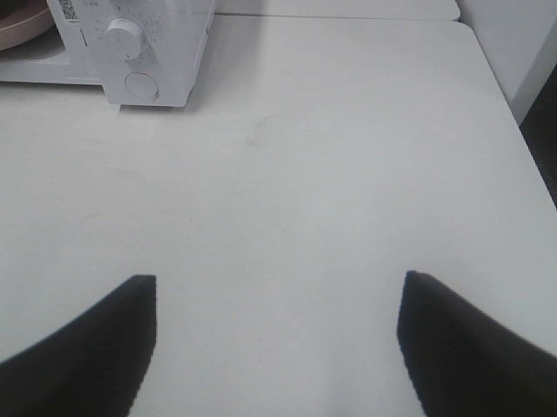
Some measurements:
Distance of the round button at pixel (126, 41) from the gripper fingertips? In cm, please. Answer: about 39.2 centimeters
